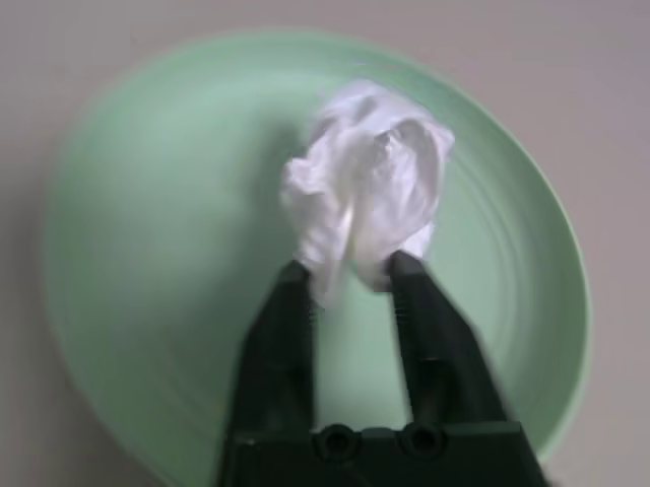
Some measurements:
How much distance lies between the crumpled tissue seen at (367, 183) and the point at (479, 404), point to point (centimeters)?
My estimate is 6.8 cm.
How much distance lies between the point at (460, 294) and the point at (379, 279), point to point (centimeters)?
My estimate is 6.2 cm.
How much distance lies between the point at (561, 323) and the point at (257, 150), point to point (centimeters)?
My estimate is 14.4 cm.
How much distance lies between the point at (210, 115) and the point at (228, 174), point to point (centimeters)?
My estimate is 2.7 cm.
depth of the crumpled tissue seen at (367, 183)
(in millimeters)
118 mm.
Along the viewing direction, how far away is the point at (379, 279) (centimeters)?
Somewhere near 12.0 cm.
